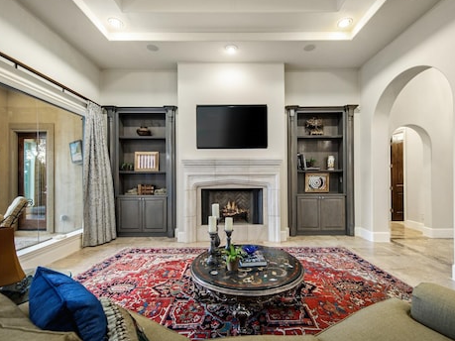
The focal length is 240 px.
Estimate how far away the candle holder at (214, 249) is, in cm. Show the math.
Endpoints: (214, 232), (212, 266)
True size ≈ 29.2 cm
Size in the image = sqrt((214 - 212)^2 + (266 - 232)^2) = 34 px
Distance from the camera = focal length * true size / size in the image = 240 * 29.2 / 34 = 206.1 cm
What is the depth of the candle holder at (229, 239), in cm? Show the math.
Endpoints: (227, 230), (228, 250)
True size ≈ 16.8 cm
Size in the image = sqrt((228 - 227)^2 + (250 - 230)^2) = 20 px
Distance from the camera = focal length * true size / size in the image = 240 * 16.8 / 20 = 201.6 cm
